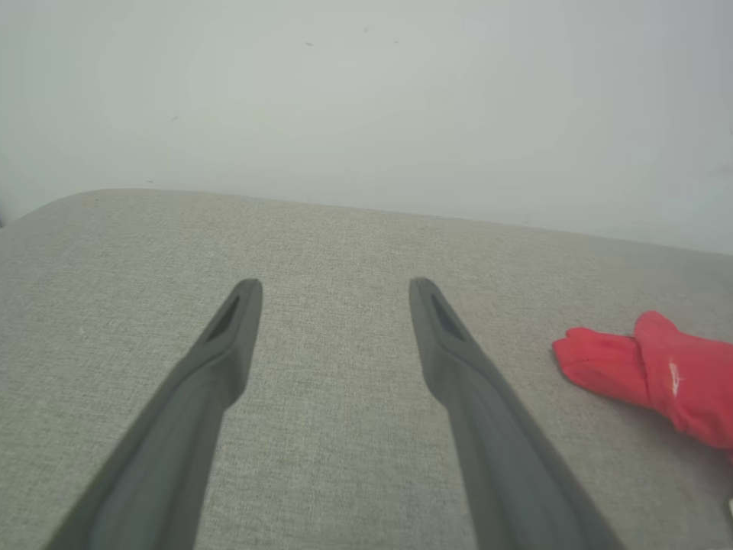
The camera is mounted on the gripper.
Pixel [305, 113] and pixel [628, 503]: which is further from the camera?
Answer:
Pixel [305, 113], by depth.
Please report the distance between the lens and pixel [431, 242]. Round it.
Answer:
It's roughly 38 cm from the lens.
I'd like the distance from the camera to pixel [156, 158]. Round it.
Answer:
Looks like 60 cm.
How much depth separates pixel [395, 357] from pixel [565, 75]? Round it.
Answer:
by 26 cm
